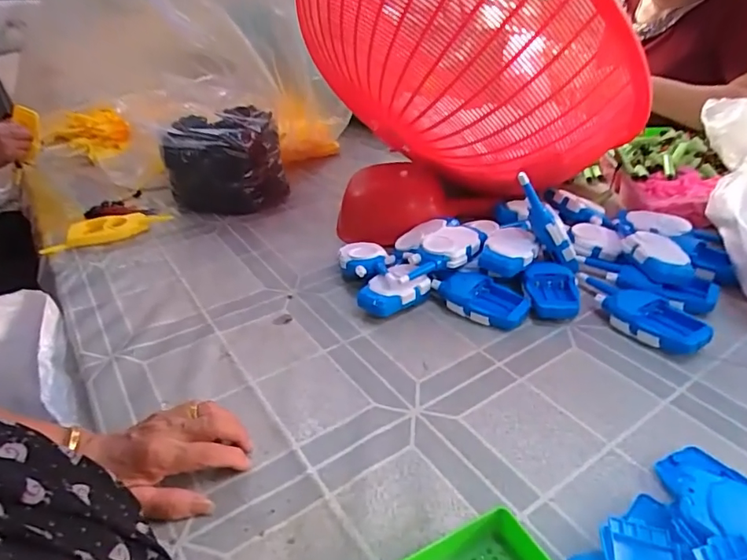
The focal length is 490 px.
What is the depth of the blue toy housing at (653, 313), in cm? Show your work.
Edge pixels: (577, 276), (709, 342)
True size ≈ 17.9 cm
Size in the image = √((709 − 577)² + (342 − 276)²) = 148 px
Depth = focal length × true size ÷ size in the image = 490 × 17.9 ÷ 148 = 59.3 cm
